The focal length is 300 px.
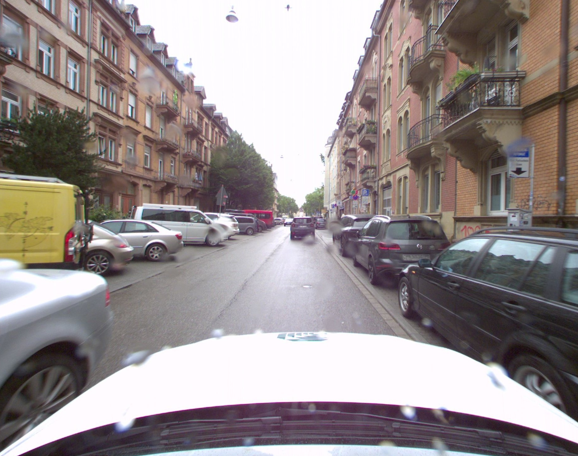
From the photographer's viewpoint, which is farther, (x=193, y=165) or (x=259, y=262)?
(x=193, y=165)

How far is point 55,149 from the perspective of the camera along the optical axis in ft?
42.7

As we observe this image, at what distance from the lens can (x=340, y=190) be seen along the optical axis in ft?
153

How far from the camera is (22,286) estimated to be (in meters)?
2.01

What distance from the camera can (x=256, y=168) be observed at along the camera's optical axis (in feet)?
140

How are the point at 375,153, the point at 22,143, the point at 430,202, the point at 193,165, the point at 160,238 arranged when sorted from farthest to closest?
the point at 193,165 → the point at 375,153 → the point at 22,143 → the point at 430,202 → the point at 160,238

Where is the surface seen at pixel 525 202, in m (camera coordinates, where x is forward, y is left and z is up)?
(7.25, -5.79, 0.61)

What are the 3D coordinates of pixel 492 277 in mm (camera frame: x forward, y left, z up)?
(2881, -1949, -467)

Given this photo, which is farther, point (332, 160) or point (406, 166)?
point (332, 160)

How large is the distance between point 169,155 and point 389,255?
3078 cm

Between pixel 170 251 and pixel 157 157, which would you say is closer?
pixel 170 251

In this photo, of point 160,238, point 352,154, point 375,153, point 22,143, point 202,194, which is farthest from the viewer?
point 202,194

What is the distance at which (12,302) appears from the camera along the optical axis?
1.89 metres

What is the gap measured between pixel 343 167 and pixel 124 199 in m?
29.0

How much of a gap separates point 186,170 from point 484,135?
34780mm

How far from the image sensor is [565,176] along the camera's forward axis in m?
6.30

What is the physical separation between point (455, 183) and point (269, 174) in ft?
127

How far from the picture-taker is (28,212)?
501 cm

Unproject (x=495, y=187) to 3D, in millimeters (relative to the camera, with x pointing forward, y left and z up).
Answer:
(9280, -6465, 1263)

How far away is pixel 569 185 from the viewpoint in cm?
622

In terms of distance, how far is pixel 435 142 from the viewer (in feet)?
37.8

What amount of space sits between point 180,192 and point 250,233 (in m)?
12.8

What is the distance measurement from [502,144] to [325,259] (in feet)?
21.0
